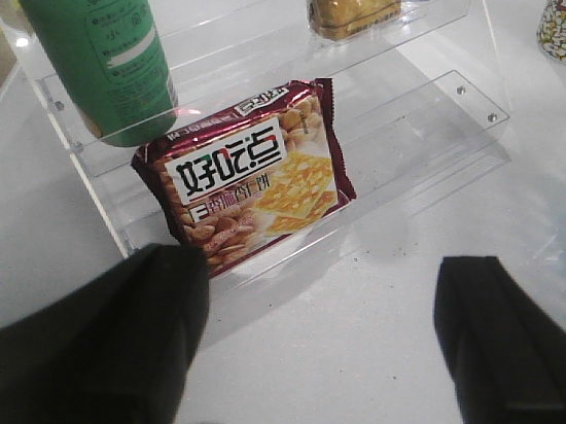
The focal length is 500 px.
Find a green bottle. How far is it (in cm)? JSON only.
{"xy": [92, 36], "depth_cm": 28.2}
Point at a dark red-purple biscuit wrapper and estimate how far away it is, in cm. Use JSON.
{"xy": [248, 177], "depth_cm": 35.3}
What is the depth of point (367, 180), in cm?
46.6
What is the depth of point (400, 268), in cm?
41.2
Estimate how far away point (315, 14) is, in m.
0.398
